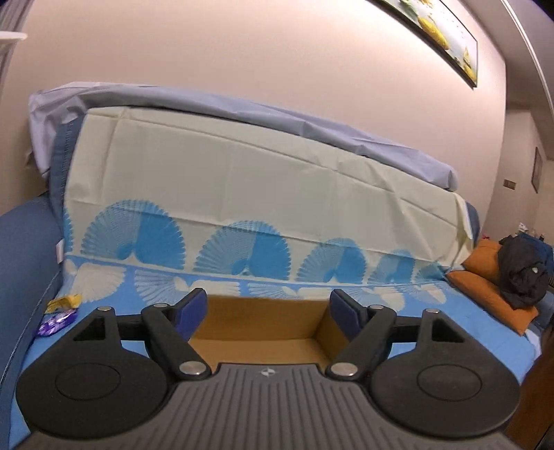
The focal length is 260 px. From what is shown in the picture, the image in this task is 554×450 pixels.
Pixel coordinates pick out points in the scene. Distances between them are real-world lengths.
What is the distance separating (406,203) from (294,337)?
0.696 meters

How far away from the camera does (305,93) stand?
0.776m

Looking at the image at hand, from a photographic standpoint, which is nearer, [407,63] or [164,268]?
[164,268]

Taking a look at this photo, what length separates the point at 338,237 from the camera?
789 millimetres

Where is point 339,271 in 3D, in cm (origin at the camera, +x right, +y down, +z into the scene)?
(22.7, 13.0, 81.3)

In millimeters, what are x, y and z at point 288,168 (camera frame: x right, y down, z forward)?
(52, -175, 695)

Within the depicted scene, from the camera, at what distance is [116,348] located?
63 mm

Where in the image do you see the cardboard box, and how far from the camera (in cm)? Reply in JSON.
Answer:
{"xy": [263, 341], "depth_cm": 47.4}

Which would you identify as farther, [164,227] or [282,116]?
[282,116]

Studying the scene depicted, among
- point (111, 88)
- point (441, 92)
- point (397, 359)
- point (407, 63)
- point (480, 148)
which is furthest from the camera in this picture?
point (480, 148)

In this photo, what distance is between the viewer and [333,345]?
1.473ft

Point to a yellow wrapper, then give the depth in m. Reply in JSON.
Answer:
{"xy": [64, 300], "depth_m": 0.370}

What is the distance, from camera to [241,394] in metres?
0.052

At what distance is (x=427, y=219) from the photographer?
3.134ft

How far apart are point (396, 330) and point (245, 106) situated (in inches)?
26.76

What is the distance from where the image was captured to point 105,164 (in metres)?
0.511

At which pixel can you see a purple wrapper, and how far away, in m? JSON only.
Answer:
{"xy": [57, 323], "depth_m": 0.336}

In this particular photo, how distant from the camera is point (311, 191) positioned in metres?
0.731

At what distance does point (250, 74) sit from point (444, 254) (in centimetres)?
115.3

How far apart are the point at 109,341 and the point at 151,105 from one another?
651mm
